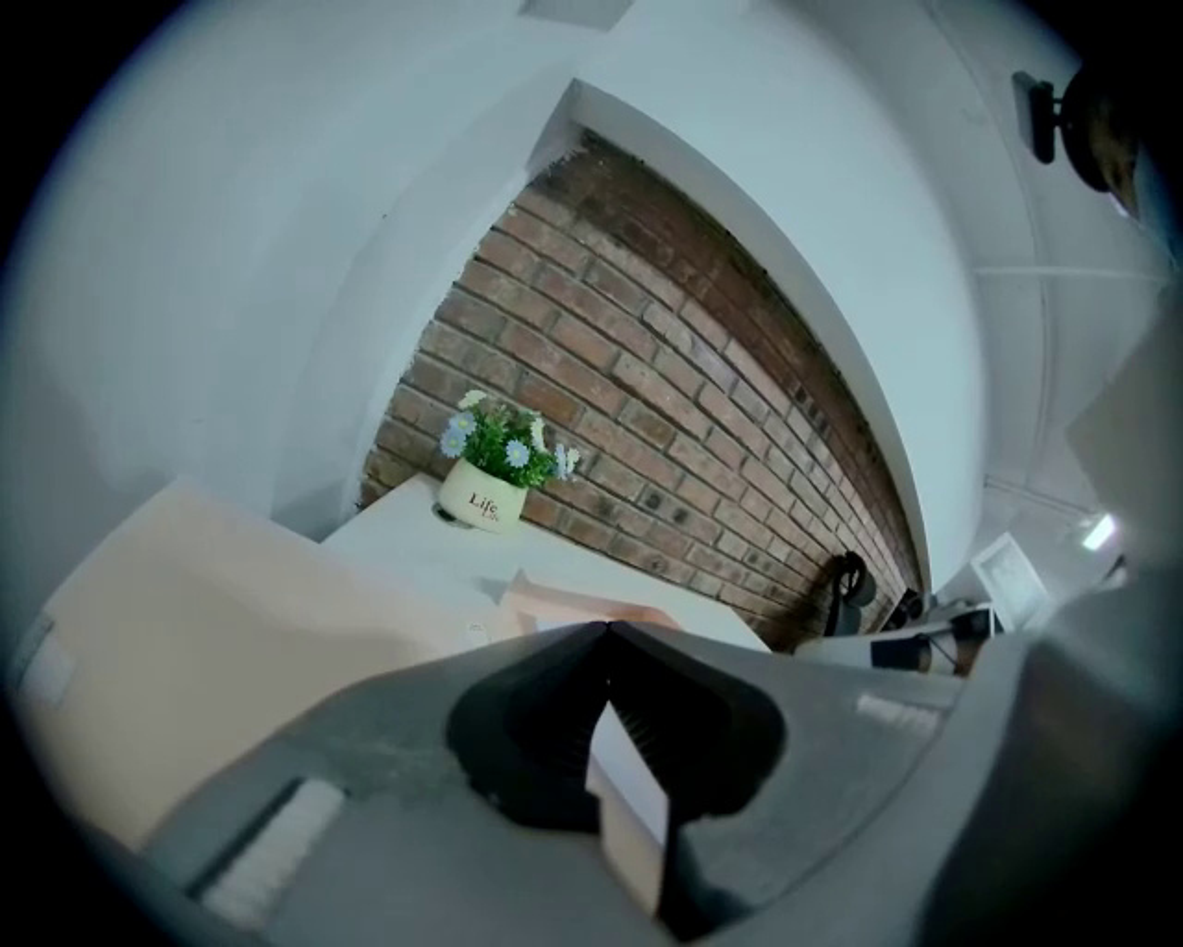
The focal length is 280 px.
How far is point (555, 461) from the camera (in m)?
0.355
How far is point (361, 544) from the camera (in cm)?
21.5
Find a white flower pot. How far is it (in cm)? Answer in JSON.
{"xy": [483, 502], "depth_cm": 36.3}
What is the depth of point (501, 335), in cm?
40.5
